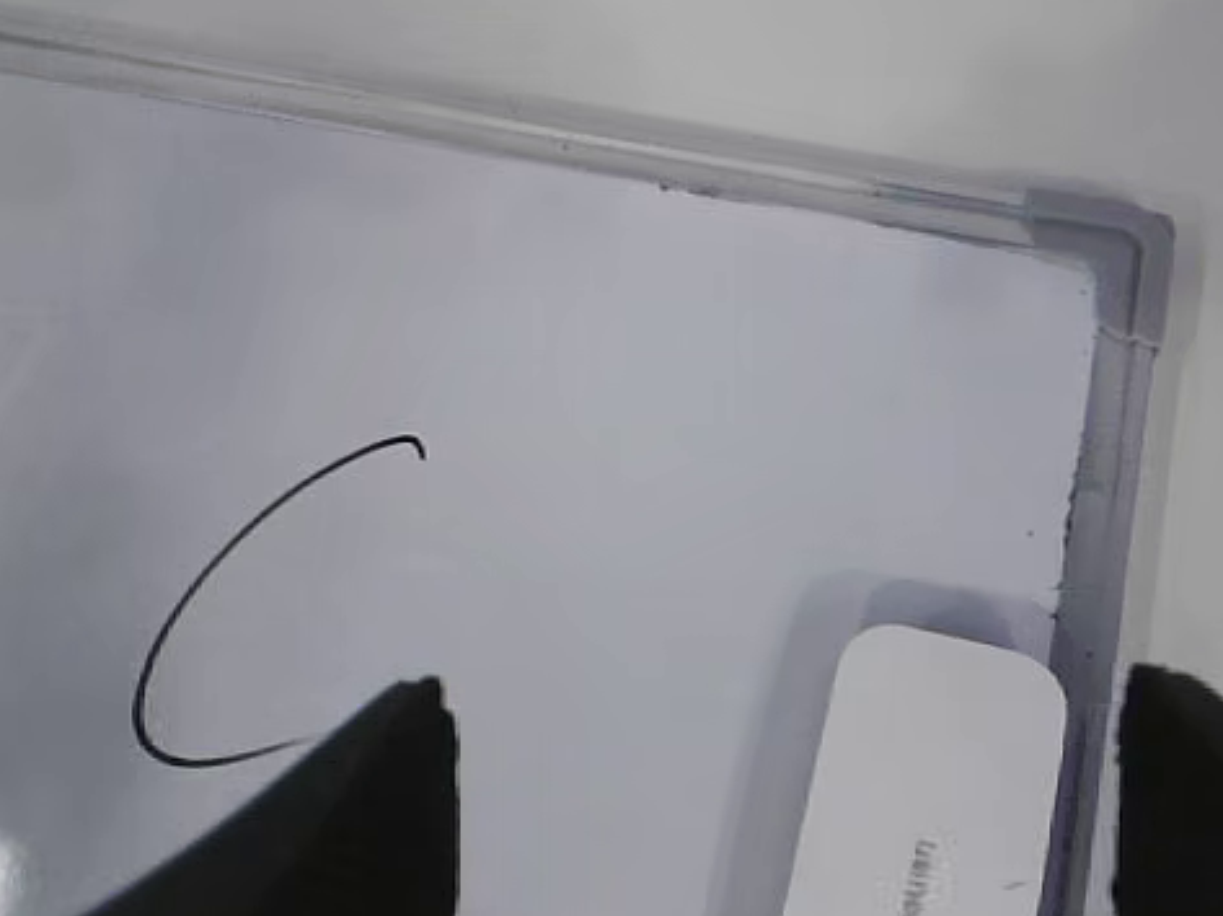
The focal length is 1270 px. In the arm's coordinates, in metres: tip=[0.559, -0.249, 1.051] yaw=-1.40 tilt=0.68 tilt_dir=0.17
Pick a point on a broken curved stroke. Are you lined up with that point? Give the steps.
Broken curved stroke: at (156, 751)
Where the gripper would land if lowered straight down: (763, 801)
Error right in the image ≈ -0.170 m
Error up in the image ≈ 0.016 m
Image right, in the arm's axes = (cos(yaw), sin(yaw)) = (cos(-1.40), sin(-1.40)) = (0.170, -0.985)
Image up, in the arm's axes = (-sin(yaw), cos(yaw)) = (0.985, 0.170)
Move = error right * image right + error up * image up = -0.170 * (0.170, -0.985) + 0.016 * (0.985, 0.170) = (-0.013, 0.170) m
Target = tip + move = (0.559, -0.249) + (-0.013, 0.170) = (0.546, -0.079) m
Length of the move = sqrt((-0.013)^2 + 0.170^2) = 0.170 m
Lined up (within 0.02 m)? 0.170 >= 0.02, so no
